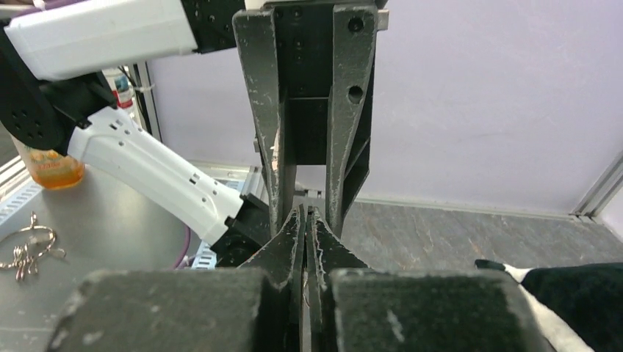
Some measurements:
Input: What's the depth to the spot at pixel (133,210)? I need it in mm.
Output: 586 millimetres.
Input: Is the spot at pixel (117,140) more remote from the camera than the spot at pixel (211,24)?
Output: Yep.
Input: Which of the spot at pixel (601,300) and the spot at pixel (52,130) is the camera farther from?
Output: The spot at pixel (601,300).
